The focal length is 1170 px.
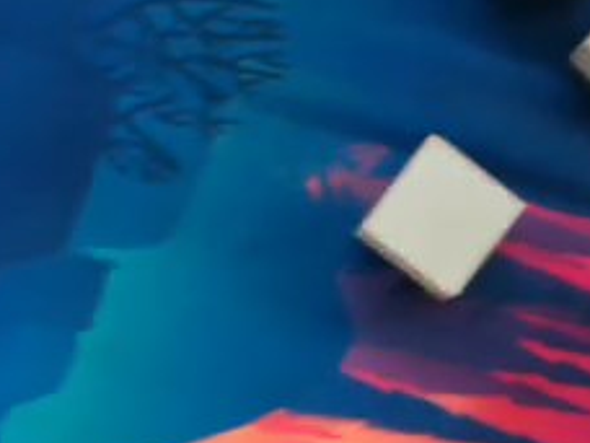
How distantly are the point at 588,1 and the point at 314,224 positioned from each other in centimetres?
10.1

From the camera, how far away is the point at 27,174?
325mm

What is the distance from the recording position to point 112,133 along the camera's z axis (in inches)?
12.83

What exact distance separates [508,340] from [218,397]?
8.1 centimetres

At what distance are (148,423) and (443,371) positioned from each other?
0.081 meters

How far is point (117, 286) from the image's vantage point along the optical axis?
323 mm

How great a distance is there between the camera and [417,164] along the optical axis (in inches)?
11.65

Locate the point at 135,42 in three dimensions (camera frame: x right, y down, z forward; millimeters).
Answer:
(-42, -47, 328)

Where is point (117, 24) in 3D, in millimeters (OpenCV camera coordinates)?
(-46, -52, 328)

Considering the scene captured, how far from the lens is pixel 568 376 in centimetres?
32.1

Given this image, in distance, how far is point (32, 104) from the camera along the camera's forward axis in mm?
326

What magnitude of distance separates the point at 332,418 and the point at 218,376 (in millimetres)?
33

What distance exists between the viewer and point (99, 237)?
0.324 metres

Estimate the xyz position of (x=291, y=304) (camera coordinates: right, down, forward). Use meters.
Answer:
(-0.001, 0.023, 0.322)

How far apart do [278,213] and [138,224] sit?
37 mm

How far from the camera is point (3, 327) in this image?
322mm

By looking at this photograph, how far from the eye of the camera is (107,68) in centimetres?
32.7

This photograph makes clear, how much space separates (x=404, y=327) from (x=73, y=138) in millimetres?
101
